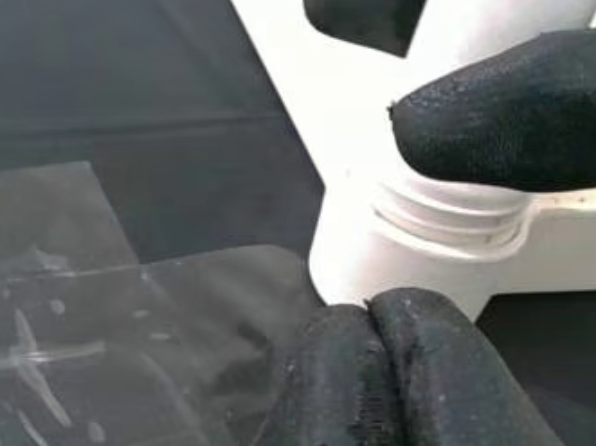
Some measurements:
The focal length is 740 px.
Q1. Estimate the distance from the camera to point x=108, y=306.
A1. Around 18.5 centimeters.

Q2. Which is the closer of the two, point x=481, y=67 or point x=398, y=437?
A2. Point x=398, y=437.

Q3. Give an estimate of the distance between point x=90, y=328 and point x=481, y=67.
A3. Around 11.0 centimeters.

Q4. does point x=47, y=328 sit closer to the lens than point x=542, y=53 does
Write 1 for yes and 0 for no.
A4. 0

